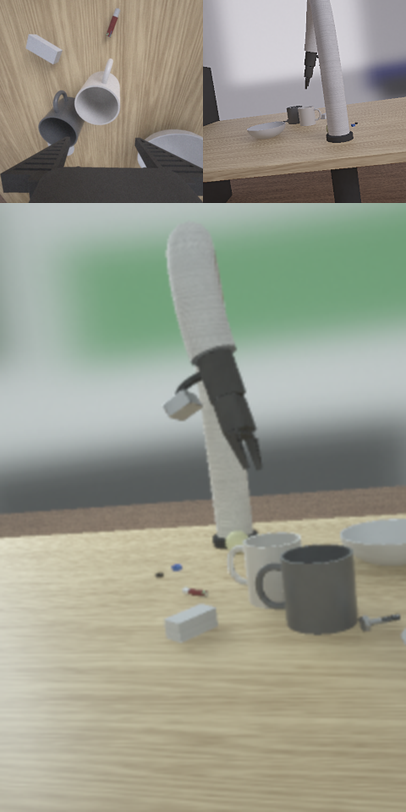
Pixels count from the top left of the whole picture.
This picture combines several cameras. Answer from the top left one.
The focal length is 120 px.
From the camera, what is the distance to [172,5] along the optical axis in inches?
8.25

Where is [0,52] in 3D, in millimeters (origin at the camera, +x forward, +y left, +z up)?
(279, 247, 121)

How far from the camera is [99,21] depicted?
230mm

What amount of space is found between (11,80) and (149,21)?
0.35m

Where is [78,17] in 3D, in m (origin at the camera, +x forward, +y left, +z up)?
(0.230, 0.045, 0.159)

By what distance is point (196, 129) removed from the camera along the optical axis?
0.31 meters

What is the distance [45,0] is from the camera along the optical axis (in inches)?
8.73

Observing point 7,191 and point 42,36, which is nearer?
point 7,191

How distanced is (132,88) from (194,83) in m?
0.12

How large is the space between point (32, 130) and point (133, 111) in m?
0.33

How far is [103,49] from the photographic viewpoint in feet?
0.83

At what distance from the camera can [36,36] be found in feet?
0.81

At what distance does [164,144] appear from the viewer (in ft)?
1.13

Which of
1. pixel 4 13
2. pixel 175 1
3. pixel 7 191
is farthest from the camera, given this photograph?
pixel 4 13

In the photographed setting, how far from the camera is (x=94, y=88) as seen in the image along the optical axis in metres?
0.29

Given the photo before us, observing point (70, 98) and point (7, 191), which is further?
point (70, 98)

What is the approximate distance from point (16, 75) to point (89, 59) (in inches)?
8.00

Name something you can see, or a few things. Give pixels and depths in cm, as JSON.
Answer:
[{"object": "bowl", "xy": [184, 147], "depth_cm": 33.9}, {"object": "battery", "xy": [113, 22], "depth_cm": 21.9}, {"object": "mug", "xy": [99, 98], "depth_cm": 30.2}, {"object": "block", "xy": [43, 48], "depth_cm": 23.9}]
